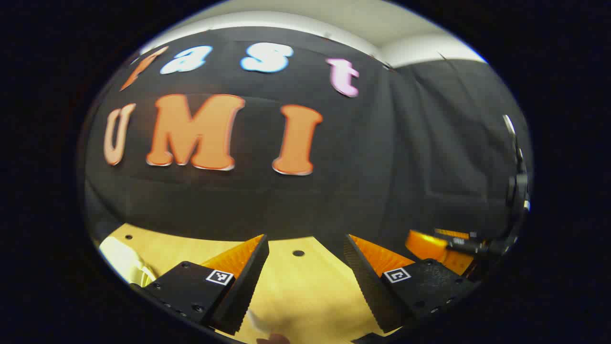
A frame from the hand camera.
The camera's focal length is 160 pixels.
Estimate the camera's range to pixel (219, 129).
~0.342 m
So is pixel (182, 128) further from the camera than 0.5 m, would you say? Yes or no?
no
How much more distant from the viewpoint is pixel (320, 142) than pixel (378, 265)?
~0.406 m
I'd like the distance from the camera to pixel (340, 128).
~0.494 m
